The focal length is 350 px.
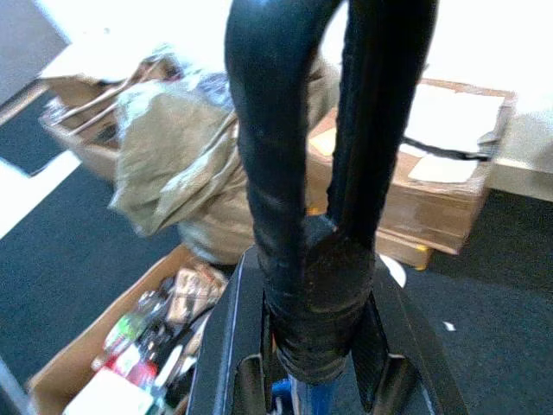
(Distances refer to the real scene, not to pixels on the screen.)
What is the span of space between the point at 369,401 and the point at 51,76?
51.79 inches

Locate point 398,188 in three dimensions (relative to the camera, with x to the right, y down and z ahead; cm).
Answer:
(25.6, -3.6, 73.0)

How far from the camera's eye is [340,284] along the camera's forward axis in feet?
0.212

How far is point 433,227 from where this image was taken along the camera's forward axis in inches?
30.55

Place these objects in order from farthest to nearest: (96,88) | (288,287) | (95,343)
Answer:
1. (96,88)
2. (95,343)
3. (288,287)

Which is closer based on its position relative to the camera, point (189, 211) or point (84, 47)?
point (189, 211)

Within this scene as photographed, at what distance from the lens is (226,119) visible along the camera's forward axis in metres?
0.838

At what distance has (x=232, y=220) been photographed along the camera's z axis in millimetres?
881

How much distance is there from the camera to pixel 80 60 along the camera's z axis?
109.6cm

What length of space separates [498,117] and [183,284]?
87.2 cm

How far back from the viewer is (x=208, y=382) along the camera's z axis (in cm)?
6.1

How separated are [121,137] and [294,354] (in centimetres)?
83.7

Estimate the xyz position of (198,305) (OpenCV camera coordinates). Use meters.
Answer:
(-0.208, 0.270, 0.949)

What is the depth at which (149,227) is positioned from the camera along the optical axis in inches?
34.71

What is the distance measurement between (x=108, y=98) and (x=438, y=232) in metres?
0.980

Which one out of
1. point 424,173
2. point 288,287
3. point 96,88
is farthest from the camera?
point 96,88

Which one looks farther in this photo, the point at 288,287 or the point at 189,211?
the point at 189,211

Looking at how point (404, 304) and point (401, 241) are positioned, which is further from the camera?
point (401, 241)

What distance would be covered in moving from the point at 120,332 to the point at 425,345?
96.4 centimetres

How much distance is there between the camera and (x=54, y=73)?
1.092 m

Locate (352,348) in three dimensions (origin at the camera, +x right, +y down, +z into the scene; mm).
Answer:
(18, 33, 81)

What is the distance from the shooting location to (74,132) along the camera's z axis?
1175 millimetres

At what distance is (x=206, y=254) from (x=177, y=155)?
0.312 metres
